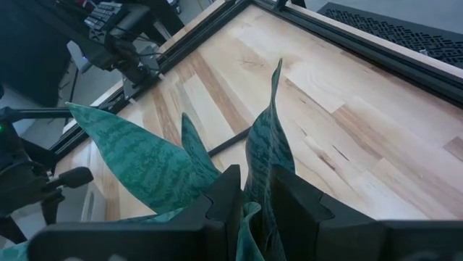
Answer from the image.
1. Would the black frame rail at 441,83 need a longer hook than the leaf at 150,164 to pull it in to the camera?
yes
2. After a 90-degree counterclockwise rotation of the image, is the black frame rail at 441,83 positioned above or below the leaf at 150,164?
above
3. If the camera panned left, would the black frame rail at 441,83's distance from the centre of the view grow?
yes
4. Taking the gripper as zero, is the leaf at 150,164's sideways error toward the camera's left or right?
left
